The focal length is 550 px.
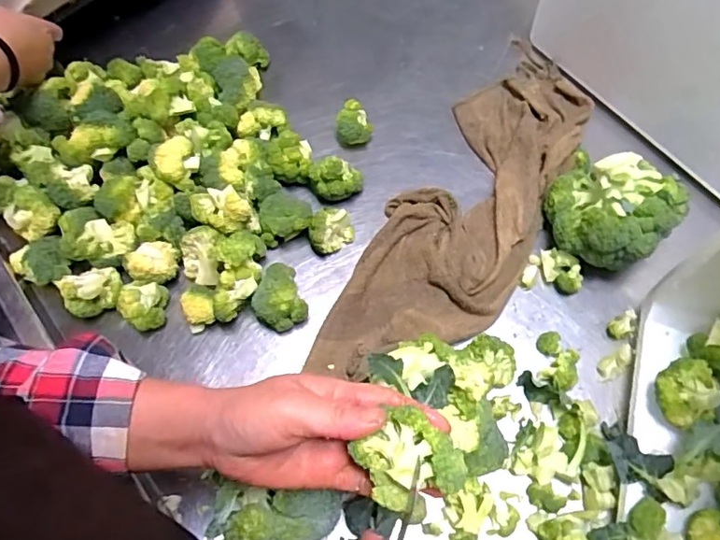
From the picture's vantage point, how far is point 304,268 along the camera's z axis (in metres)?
0.587

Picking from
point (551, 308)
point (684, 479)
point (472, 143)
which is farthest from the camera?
point (472, 143)

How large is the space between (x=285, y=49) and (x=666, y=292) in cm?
54.7

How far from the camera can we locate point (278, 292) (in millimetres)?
527

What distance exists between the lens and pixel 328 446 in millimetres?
345

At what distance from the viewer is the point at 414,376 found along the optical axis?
1.424ft

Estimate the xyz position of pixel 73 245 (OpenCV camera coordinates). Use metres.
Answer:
(-0.283, -0.024, 0.551)

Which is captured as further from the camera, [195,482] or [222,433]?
[195,482]

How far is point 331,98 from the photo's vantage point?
686mm

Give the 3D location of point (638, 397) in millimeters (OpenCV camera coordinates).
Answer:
(249, 114, 479)

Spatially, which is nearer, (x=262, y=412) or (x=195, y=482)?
(x=262, y=412)

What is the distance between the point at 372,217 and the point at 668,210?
29.6 centimetres

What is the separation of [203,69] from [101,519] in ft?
1.797

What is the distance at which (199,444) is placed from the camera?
0.337 metres

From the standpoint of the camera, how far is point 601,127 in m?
0.675

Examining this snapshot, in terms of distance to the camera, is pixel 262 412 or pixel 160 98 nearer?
pixel 262 412

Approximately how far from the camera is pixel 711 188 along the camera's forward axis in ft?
1.920

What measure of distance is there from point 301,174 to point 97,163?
0.702 feet

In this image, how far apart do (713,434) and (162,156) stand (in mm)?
558

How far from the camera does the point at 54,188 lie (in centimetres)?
56.0

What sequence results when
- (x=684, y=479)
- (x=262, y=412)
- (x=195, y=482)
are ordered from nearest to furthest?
(x=262, y=412) → (x=684, y=479) → (x=195, y=482)

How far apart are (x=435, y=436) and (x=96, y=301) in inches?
15.46

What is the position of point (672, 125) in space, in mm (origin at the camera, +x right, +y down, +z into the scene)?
(350, -161, 597)
